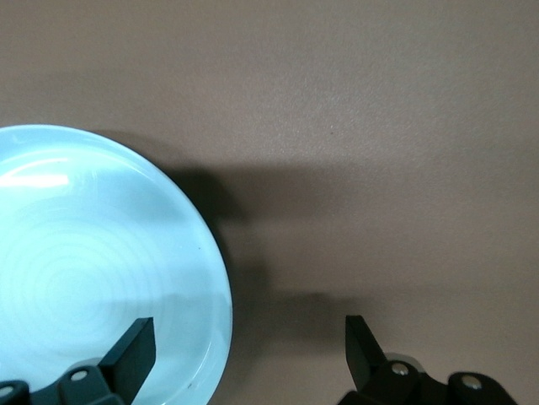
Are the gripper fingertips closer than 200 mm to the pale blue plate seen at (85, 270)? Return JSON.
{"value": true}
